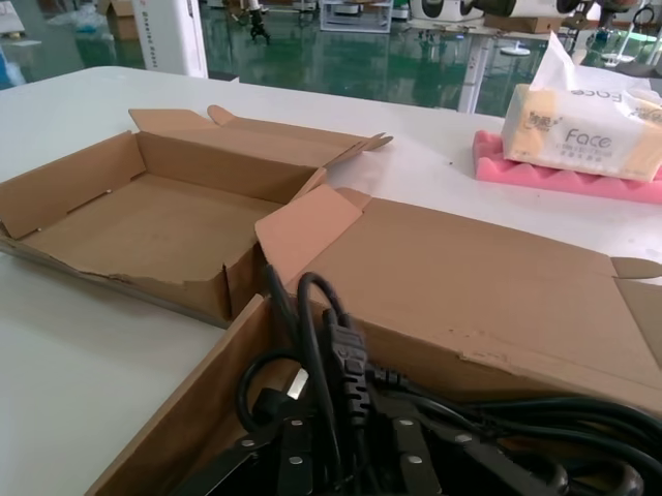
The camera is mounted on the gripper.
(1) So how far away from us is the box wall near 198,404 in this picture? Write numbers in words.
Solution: twenty-one centimetres
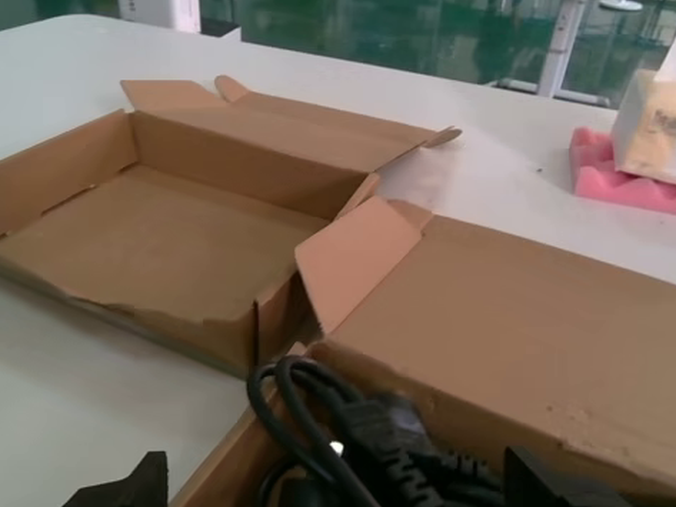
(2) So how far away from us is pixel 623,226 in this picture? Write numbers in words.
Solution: forty-seven centimetres
